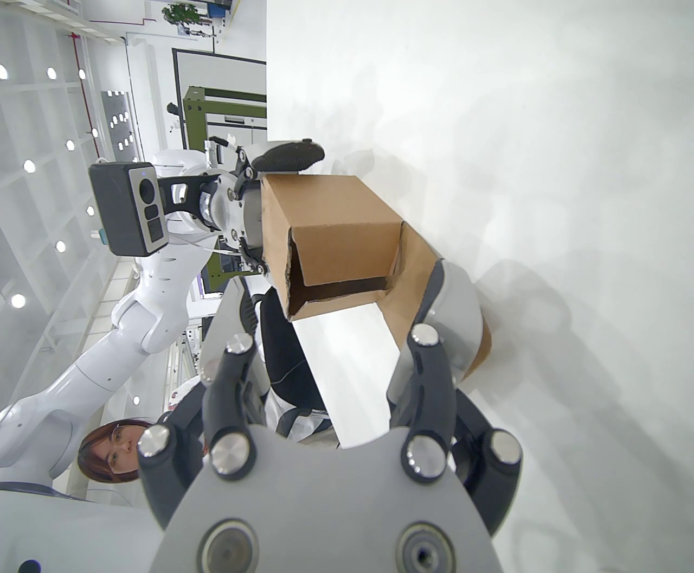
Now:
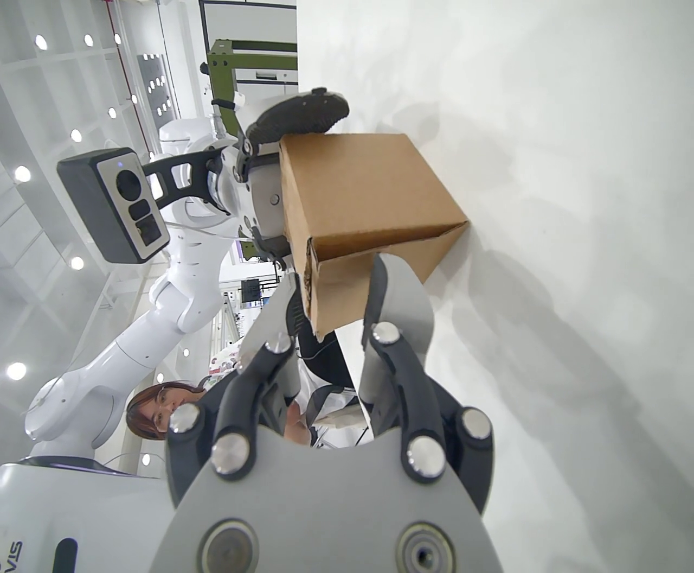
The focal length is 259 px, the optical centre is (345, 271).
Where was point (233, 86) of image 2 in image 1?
[205, 127]
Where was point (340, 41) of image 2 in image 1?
[304, 101]
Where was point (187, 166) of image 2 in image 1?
[184, 186]
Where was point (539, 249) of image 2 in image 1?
[427, 231]
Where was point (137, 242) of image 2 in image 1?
[147, 238]
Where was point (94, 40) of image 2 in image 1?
[57, 74]
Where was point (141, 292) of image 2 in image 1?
[88, 333]
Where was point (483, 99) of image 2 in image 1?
[393, 146]
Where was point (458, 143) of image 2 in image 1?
[383, 173]
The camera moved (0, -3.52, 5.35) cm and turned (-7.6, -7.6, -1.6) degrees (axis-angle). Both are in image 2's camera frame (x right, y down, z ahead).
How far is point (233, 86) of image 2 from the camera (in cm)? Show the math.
Same point in image 1: (205, 127)
Lens distortion: too large to triangulate
Depth by eye ≈ 62.5 cm
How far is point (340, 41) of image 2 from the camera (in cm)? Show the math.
Same point in image 1: (304, 101)
Lens distortion: too large to triangulate
Depth by eye ≈ 23.6 cm
